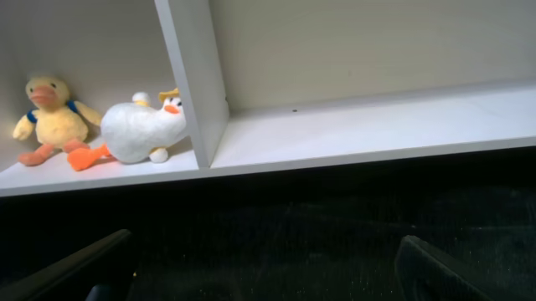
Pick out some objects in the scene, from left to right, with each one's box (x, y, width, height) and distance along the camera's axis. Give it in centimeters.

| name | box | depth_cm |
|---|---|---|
| yellow plush duck | [13, 77, 89, 89] | 39.6 |
| white plush duck | [68, 89, 120, 82] | 32.8 |

